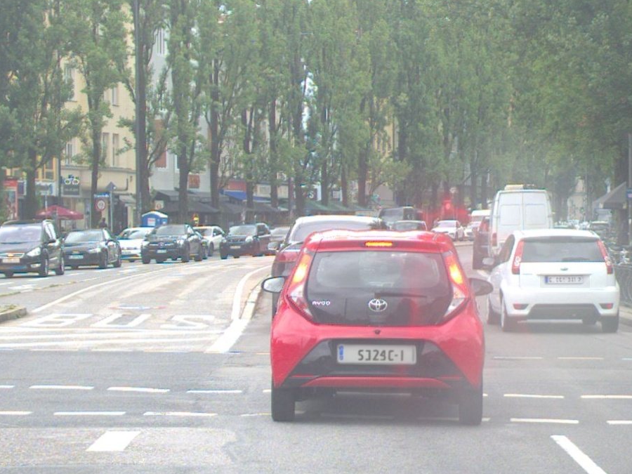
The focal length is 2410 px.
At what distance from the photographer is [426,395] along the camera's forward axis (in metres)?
17.7

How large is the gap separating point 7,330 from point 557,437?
14.8 meters

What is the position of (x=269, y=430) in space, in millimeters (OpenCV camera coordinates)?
(-333, 1380, 17225)

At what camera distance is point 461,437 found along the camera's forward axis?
1694 centimetres

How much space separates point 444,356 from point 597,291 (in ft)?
51.9

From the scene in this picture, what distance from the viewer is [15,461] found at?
49.3ft

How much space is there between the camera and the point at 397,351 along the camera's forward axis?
17.6 metres

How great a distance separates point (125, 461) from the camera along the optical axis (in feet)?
49.2

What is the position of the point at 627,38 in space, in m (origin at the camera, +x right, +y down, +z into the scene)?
(8.26, -5.22, 63.75)

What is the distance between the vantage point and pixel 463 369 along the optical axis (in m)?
17.4

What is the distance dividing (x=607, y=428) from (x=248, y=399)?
3595 mm

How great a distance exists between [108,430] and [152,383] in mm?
4528

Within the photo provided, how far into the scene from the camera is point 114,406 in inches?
752

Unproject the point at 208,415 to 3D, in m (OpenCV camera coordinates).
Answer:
(-0.82, 1.35, 18.40)

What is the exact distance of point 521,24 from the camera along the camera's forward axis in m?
67.0

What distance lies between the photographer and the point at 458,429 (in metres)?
17.6
